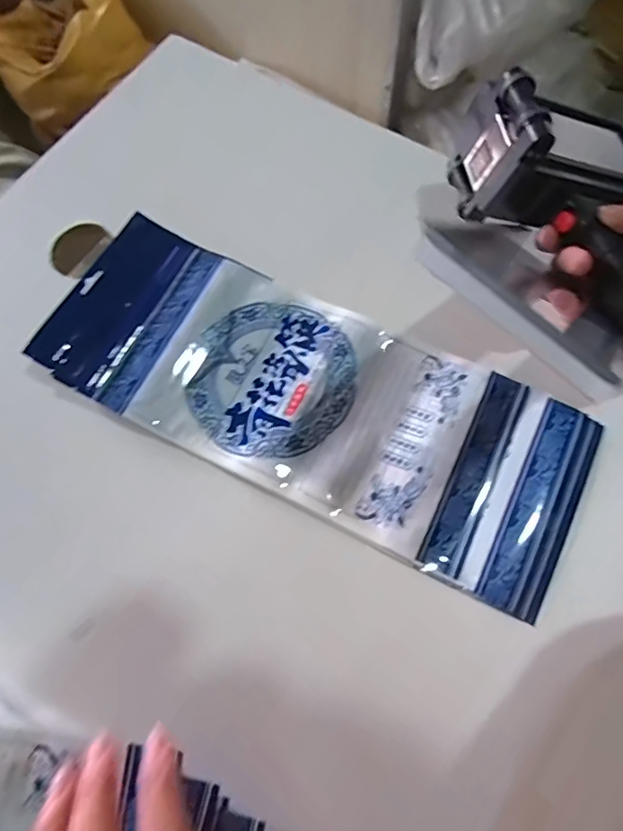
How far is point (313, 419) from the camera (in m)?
0.361
